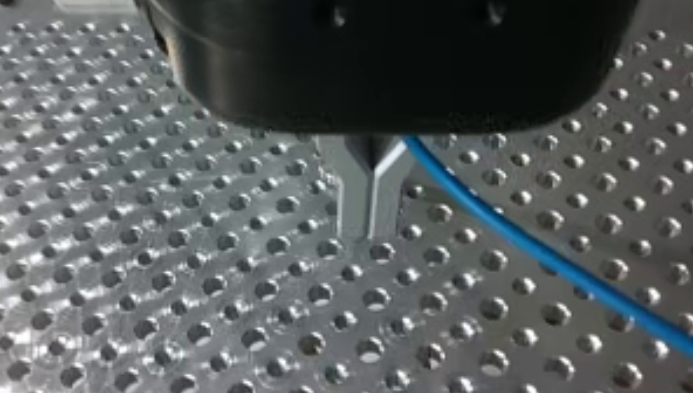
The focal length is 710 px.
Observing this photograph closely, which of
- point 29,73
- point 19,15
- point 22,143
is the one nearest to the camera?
point 22,143

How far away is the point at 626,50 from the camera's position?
0.323m

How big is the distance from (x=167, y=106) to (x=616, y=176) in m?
0.196

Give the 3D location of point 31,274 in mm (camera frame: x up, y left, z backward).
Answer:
(-30, 122, -272)

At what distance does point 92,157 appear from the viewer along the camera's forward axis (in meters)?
0.310

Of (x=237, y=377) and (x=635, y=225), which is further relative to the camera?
(x=635, y=225)

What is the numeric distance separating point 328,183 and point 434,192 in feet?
0.140

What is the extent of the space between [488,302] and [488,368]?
0.92 inches

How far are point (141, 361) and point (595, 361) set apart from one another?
15.1 centimetres

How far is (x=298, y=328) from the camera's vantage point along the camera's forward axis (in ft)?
0.813

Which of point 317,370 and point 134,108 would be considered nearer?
point 317,370

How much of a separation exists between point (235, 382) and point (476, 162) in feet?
0.420

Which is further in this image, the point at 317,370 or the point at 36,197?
the point at 36,197

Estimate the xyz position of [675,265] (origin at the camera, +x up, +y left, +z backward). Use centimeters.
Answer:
(-2.4, -11.3, -25.2)

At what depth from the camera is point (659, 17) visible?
0.336 meters

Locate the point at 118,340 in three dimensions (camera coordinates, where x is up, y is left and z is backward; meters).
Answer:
(-0.051, 0.081, -0.251)

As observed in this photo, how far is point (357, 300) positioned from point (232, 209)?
68 mm

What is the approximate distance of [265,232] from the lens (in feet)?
0.904

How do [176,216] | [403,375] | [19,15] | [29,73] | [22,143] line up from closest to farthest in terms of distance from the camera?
[403,375]
[176,216]
[22,143]
[29,73]
[19,15]

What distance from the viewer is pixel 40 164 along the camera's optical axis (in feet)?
1.014

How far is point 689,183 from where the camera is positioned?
10.78 inches

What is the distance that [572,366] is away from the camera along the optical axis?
9.13 inches

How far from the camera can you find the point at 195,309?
0.840 ft
